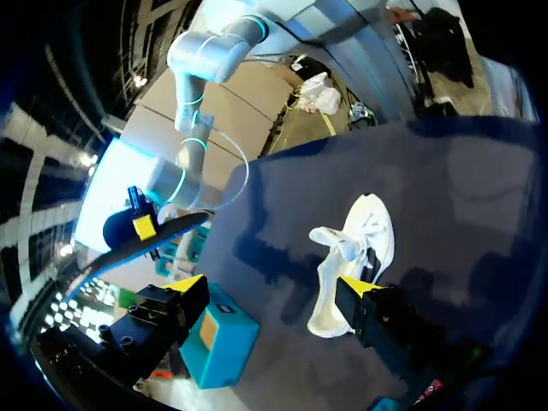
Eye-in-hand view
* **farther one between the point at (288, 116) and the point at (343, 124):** point at (288, 116)
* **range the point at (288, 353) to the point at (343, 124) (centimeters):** 192.6
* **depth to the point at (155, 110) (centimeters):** 154.9
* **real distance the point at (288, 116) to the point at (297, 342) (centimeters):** 289.1
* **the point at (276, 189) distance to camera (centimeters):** 68.1
